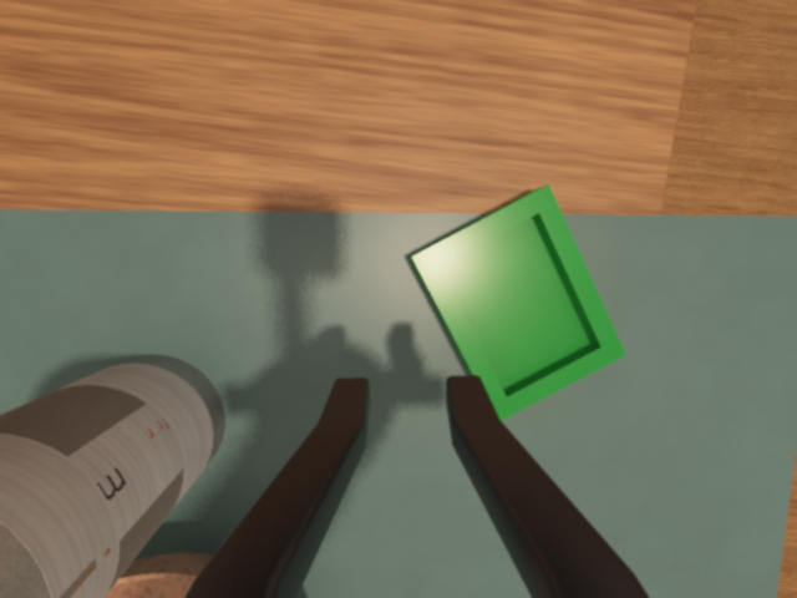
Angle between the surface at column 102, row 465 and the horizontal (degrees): 90
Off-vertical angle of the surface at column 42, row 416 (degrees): 0
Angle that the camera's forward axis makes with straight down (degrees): 8
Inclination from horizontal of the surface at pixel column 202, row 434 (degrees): 90
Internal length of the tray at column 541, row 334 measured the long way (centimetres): 7
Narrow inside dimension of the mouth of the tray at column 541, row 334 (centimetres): 5
